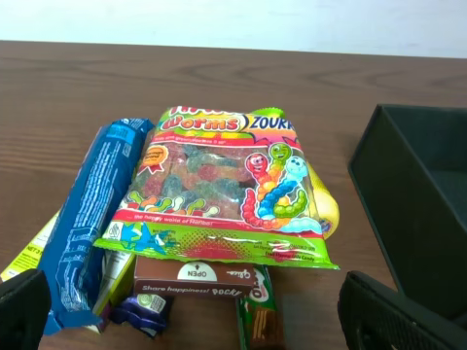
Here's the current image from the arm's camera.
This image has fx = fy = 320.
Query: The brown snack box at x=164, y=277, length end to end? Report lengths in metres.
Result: I'd say 0.074 metres.
